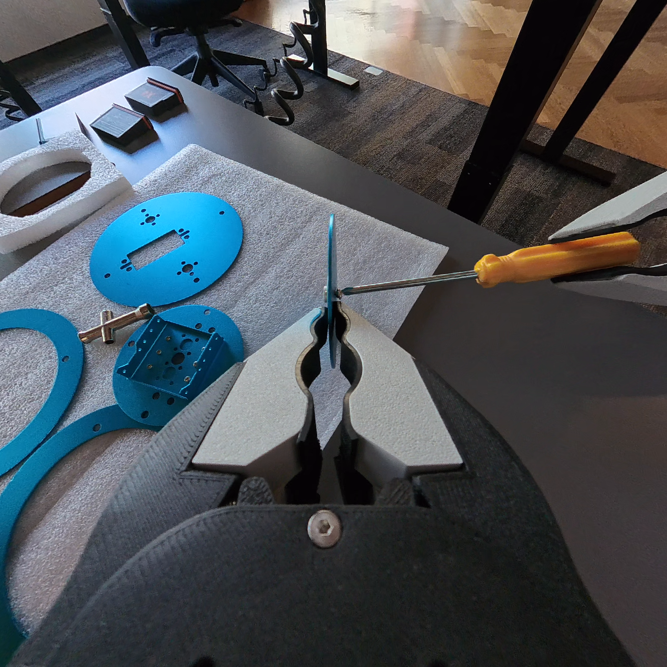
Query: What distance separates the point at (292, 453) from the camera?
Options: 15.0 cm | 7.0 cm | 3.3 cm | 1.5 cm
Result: 7.0 cm
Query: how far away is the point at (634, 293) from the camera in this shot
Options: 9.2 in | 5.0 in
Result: 5.0 in
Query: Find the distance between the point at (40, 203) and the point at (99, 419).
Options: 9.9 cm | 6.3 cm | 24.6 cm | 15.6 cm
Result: 24.6 cm
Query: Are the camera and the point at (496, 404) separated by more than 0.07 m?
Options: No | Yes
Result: Yes
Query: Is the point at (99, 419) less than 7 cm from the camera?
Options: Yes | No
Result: No
